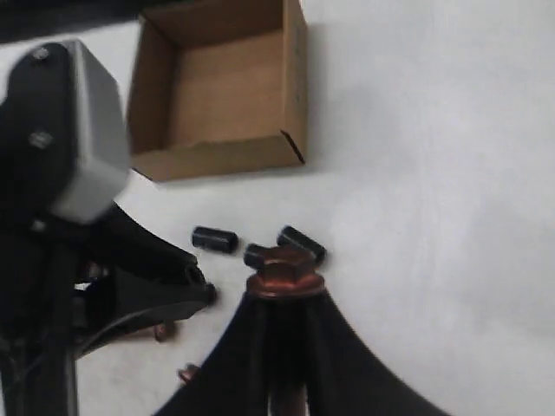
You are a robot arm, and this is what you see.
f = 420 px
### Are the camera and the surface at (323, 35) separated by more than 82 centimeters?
Nope.

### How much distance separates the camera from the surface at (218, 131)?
Approx. 42.8 centimeters.

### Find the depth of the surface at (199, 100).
Approx. 45.6 centimeters.

